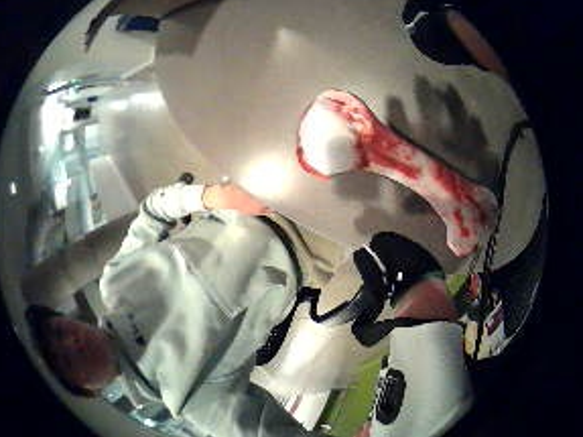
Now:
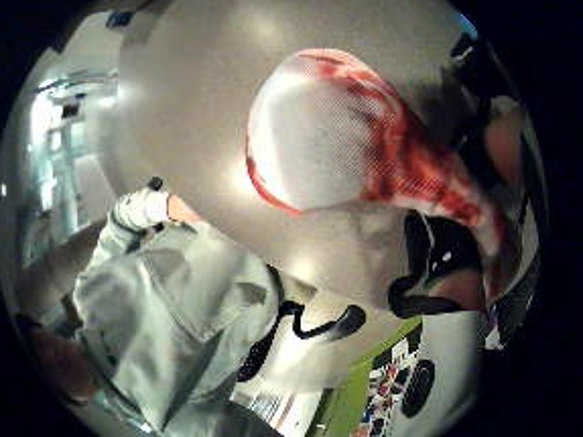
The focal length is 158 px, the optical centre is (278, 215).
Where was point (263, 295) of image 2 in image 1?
[284, 278]
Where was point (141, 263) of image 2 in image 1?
[175, 248]
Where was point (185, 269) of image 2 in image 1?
[216, 253]
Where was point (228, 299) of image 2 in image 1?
[254, 280]
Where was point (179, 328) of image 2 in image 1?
[212, 304]
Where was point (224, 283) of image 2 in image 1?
[251, 266]
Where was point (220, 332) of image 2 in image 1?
[245, 309]
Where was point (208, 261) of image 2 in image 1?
[236, 246]
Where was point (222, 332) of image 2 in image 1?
[246, 310]
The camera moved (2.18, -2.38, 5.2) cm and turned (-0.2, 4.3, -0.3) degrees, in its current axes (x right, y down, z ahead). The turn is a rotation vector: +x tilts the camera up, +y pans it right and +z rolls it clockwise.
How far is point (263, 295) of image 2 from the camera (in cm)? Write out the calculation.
In image 1: (284, 278)
Lens distortion: too large to triangulate
Estimated depth: about 34.0 cm
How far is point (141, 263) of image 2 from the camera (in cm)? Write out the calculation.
In image 1: (175, 248)
Lens distortion: too large to triangulate
Estimated depth: about 25.5 cm
